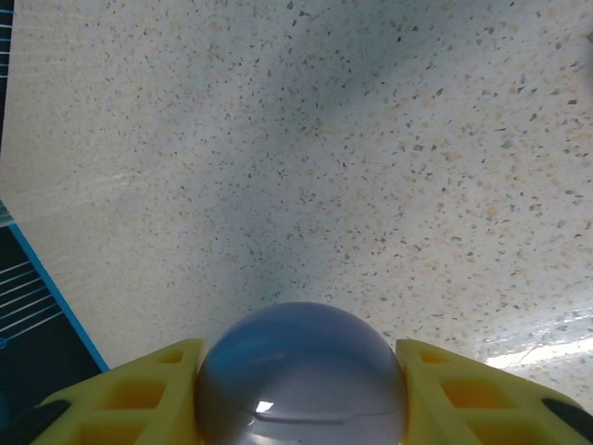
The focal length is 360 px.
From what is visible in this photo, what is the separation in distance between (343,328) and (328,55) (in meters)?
0.16

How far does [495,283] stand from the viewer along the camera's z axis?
18.7 centimetres

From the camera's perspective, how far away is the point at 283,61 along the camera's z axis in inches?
8.40

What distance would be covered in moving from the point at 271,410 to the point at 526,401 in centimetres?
4.7

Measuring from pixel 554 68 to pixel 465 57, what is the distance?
0.04m

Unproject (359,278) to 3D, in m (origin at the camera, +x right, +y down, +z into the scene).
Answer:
(0.040, 0.034, 0.237)

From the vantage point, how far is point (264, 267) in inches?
11.25

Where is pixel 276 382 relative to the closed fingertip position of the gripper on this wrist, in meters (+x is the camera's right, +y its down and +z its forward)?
(-0.006, -0.002, -0.018)

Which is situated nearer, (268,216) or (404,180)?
(404,180)

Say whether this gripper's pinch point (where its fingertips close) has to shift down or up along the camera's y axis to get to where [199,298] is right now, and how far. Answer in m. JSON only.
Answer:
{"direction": "down", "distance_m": 0.036}

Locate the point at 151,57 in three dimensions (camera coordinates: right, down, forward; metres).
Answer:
(-0.113, -0.130, 0.277)

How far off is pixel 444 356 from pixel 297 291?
0.646ft

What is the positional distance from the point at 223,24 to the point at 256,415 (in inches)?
9.07

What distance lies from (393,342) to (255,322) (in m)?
0.18

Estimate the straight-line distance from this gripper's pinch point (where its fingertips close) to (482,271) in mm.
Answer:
136

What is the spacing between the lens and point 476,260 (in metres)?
0.19

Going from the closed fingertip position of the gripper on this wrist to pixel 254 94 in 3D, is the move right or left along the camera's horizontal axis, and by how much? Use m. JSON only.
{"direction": "left", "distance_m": 0.029}

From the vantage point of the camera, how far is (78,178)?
0.42 m

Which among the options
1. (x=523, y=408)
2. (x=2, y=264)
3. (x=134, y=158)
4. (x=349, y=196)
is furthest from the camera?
(x=2, y=264)

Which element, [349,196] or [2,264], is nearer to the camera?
[349,196]

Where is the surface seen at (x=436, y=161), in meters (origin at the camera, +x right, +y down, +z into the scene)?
(0.071, -0.033, 0.184)

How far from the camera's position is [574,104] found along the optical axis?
0.14 meters

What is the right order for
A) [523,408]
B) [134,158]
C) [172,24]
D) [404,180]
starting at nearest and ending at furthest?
[523,408] < [404,180] < [172,24] < [134,158]

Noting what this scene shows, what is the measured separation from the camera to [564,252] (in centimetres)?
16.5

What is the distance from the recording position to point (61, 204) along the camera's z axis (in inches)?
18.48

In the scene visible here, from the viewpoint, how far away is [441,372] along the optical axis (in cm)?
7.3

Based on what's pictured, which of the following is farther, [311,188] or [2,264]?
[2,264]
